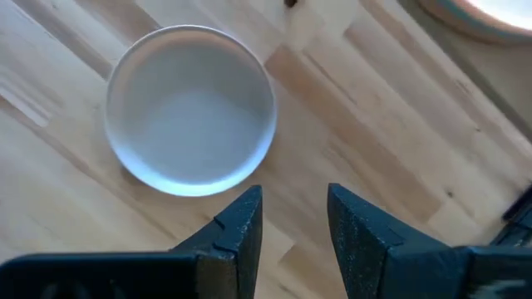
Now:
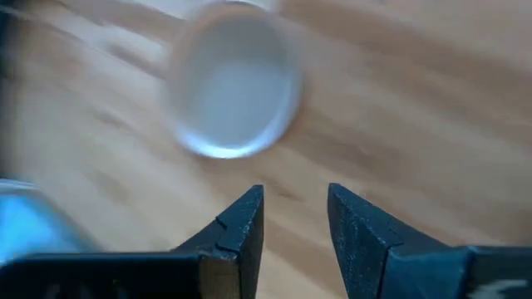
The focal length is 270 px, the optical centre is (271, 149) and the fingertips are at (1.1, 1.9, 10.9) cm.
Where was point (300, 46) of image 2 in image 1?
[277, 103]
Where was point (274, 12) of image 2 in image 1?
[261, 62]
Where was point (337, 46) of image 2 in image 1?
[309, 116]
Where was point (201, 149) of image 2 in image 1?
[147, 176]
